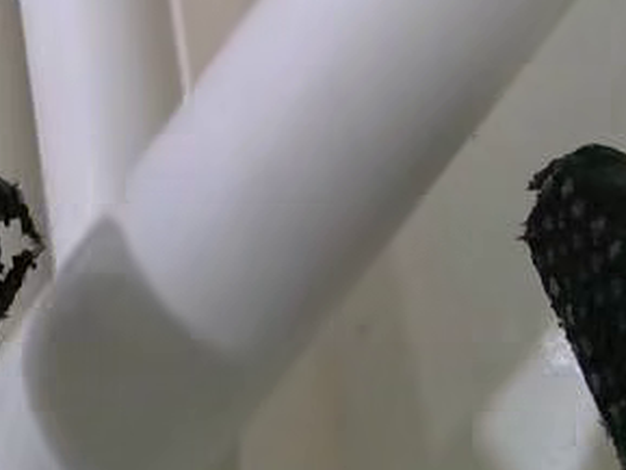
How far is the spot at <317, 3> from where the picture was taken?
100 mm.

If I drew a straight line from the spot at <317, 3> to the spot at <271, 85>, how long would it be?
11 mm.

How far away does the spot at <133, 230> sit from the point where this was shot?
100 mm.

